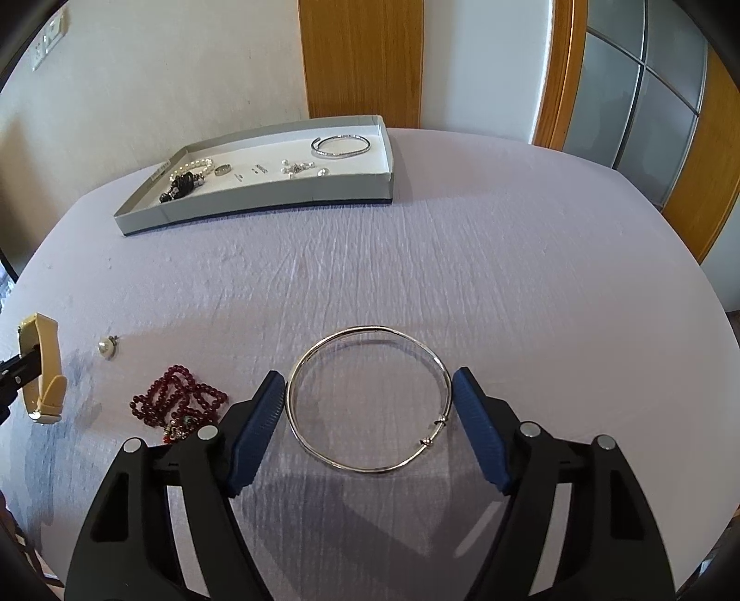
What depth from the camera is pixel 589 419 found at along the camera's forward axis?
0.362 feet

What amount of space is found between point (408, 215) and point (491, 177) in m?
0.128

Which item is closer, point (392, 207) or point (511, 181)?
point (392, 207)

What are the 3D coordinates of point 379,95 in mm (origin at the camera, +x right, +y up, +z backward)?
(15, 289, -323)

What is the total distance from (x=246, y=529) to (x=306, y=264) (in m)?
0.157

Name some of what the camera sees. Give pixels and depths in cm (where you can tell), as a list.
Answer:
- silver bangle (341,144)
- grey jewelry tray (277,203): 21.9 cm
- thin silver hoop (370,397)
- round tabletop (462,241): 19.5 cm

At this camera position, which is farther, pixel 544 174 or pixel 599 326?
pixel 544 174

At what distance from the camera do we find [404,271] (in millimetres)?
177

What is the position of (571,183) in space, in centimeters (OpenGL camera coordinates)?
(26.2, 15.3, -27.5)

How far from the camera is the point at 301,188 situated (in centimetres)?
20.9

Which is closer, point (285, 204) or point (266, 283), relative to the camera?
point (266, 283)

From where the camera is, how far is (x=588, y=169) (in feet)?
1.056

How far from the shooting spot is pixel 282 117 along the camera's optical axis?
0.360 m

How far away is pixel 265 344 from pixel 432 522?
120 mm

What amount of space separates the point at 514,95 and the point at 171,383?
52.3 cm

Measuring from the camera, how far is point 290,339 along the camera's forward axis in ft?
0.485

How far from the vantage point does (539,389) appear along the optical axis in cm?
12.5

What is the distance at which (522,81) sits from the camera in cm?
28.4
